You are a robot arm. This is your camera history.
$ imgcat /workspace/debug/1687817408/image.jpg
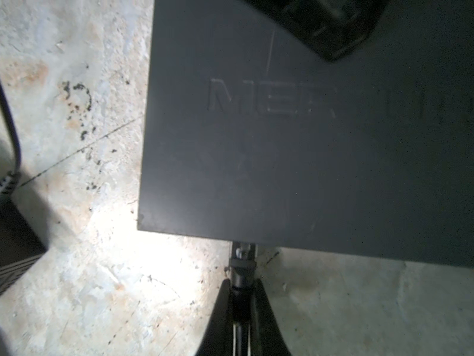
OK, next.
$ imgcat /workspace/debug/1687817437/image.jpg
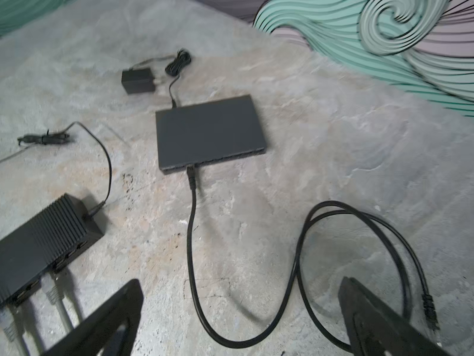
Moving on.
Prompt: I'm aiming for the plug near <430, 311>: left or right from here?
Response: right

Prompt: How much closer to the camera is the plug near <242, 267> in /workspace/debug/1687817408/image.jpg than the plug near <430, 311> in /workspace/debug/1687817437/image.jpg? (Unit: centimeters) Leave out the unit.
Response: 14.3

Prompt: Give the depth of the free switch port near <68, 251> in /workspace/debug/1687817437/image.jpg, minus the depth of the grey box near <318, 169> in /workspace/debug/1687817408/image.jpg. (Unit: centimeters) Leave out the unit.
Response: 15.7

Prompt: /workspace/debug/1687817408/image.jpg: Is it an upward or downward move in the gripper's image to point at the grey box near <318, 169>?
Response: up

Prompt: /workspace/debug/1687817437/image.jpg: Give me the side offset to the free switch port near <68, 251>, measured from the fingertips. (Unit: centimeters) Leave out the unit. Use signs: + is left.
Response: 20.0

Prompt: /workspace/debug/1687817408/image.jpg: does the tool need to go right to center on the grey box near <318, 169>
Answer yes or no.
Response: Yes

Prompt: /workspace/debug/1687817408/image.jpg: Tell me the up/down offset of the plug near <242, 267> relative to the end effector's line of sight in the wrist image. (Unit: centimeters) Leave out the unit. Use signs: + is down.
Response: -1.9

